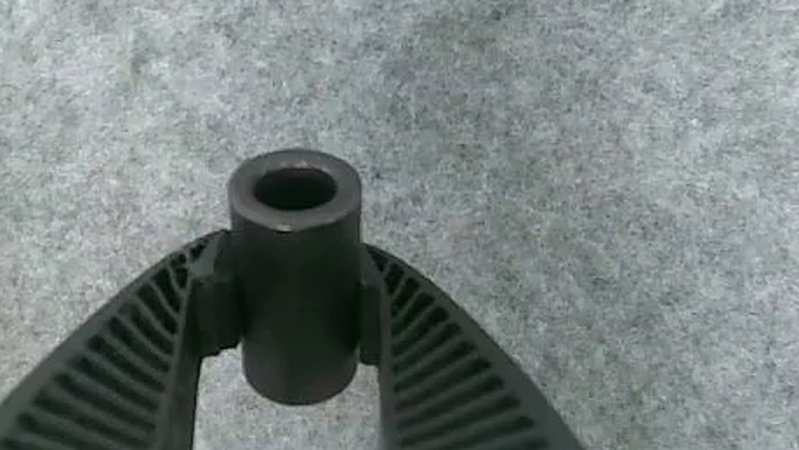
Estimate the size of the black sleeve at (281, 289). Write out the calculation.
Real size ≈ 4.1 cm
Opposite edges: (266, 153), (295, 405)
Size in pixels = √((295 − 266)² + (405 − 153)²) = 254 px
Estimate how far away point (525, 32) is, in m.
0.22
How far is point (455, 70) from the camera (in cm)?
22.3
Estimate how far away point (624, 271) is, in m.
0.20
